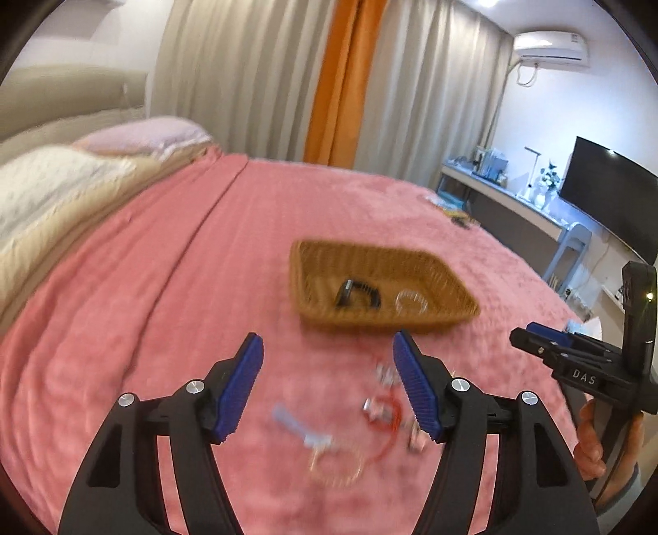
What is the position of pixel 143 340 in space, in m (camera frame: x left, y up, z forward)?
(0.233, -0.084, 0.247)

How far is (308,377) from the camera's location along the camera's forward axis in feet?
0.889

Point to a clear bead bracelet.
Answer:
(411, 303)

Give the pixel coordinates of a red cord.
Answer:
(387, 420)

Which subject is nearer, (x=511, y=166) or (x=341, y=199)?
(x=341, y=199)

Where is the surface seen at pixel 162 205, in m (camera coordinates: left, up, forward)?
(0.440, 0.177, 0.545)

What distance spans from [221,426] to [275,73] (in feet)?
6.853

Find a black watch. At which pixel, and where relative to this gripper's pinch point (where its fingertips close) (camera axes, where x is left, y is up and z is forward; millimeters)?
(358,294), offset (-43, 2, 240)

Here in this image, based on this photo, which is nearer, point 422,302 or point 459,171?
point 422,302

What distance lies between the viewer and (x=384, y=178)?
1440 millimetres

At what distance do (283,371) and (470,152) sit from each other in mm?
2591

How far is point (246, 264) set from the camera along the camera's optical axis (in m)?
0.432

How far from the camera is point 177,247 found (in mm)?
411

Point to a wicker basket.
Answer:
(383, 325)

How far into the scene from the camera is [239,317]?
32.5 cm

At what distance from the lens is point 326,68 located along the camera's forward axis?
1.475m

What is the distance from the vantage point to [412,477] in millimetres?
178

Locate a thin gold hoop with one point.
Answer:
[335, 465]

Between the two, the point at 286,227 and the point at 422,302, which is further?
the point at 286,227

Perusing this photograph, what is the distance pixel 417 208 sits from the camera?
0.999 metres

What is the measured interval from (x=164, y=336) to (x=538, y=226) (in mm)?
1716

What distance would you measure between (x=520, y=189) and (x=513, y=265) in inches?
61.46

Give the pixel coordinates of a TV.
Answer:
[609,202]
